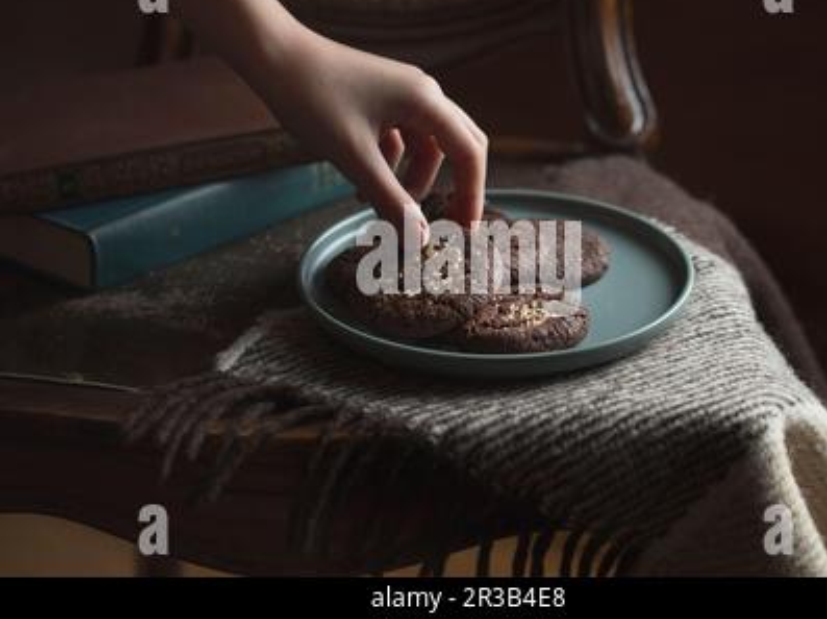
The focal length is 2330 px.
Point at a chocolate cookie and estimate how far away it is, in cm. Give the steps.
Location: (405, 303)
Endpoints: (328, 286), (486, 303)
Size in the image = sqrt((486 - 328)**2 + (303 - 286)**2) = 159 px
Real size ~ 8.2 cm
Distance from the camera = focal length * real size / size in the image = 2330 * 8.2 / 159 = 120.2 cm
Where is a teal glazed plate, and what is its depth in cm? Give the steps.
Location: (609, 303)
Endpoints: (313, 311), (692, 278)
Size in the image = sqrt((692 - 313)**2 + (311 - 278)**2) = 380 px
Real size ~ 20.6 cm
Distance from the camera = focal length * real size / size in the image = 2330 * 20.6 / 380 = 126.3 cm
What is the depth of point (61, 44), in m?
1.752
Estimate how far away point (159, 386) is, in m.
1.181
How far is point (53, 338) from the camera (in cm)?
124.3
